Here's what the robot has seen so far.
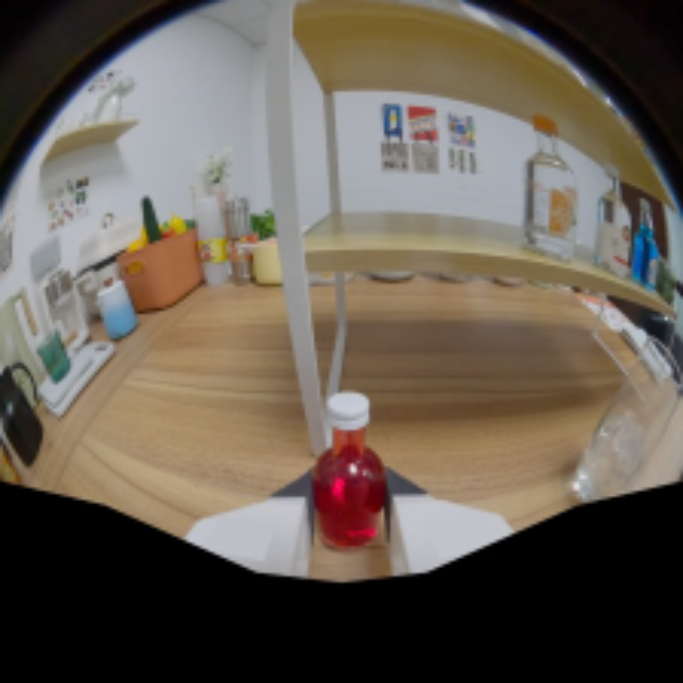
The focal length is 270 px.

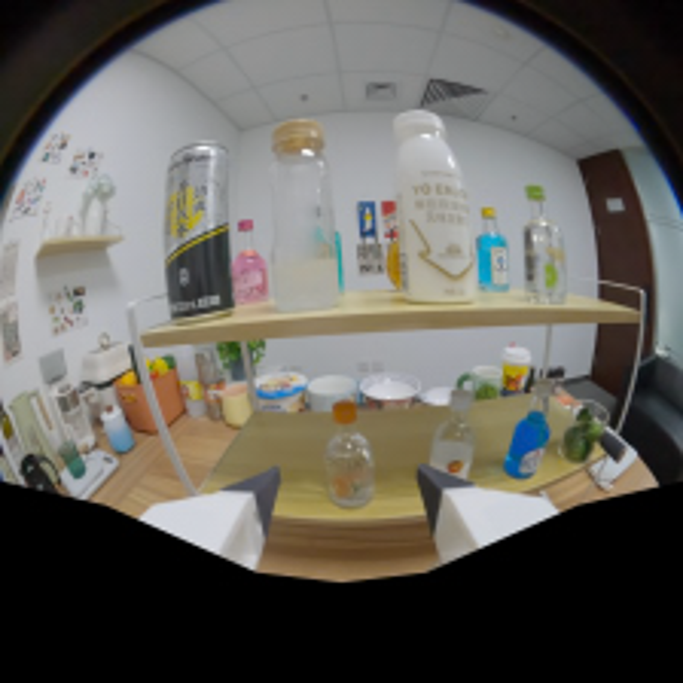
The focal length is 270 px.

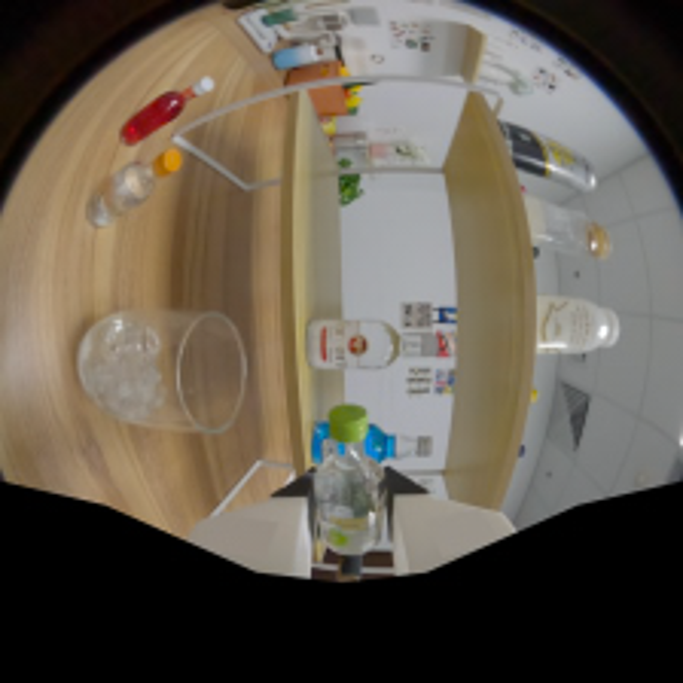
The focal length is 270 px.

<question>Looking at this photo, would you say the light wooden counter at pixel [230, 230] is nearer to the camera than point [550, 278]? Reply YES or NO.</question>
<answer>YES</answer>
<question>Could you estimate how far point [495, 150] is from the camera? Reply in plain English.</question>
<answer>Close to 141 mm.</answer>
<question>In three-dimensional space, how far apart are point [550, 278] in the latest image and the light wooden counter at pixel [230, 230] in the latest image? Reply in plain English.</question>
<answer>About 2428 mm, straight-line.</answer>
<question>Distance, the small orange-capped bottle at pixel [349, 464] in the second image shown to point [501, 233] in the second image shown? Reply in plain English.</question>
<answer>2258 mm or so.</answer>
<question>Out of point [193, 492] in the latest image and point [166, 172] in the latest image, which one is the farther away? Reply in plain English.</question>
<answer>Point [193, 492] in the latest image is more distant.</answer>
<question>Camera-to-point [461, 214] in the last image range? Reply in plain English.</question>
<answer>I'd say 271 mm.</answer>
